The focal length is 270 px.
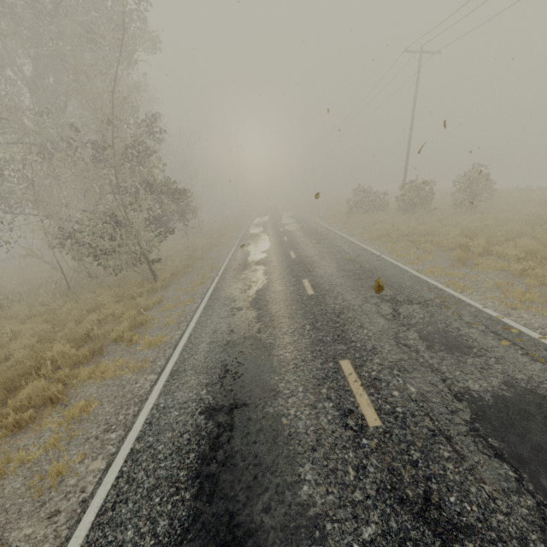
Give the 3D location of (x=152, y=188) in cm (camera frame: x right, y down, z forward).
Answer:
(-567, -399, 1282)

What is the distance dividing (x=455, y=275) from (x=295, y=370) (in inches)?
267

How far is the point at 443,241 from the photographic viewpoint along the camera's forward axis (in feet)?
39.8

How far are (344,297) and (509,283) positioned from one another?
457 centimetres

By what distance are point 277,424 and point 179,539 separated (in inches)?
64.2

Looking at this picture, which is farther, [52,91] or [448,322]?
[52,91]

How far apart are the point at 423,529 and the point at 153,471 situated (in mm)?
3182

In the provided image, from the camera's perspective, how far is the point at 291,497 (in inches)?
117

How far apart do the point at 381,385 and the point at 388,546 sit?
2103 mm

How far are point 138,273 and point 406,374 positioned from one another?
11986 millimetres

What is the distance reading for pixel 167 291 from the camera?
1205 centimetres

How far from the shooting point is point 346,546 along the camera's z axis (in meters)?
2.50

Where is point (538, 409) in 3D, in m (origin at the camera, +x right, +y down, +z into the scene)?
(3.45, 1.78, 3.56)

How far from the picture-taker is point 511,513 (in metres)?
2.55

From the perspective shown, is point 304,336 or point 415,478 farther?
point 304,336

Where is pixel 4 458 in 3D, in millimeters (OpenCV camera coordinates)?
(-4288, 2952, 4363)

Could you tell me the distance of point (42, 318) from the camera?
33.4ft

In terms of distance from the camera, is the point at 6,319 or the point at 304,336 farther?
the point at 6,319

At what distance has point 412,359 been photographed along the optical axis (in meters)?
4.84

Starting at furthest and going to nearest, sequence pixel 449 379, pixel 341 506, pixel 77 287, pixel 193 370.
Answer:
1. pixel 77 287
2. pixel 193 370
3. pixel 449 379
4. pixel 341 506

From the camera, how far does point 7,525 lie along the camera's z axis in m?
3.45

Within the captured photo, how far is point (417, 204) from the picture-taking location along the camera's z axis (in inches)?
775

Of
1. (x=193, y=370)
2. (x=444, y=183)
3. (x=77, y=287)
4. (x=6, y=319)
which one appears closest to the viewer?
(x=193, y=370)
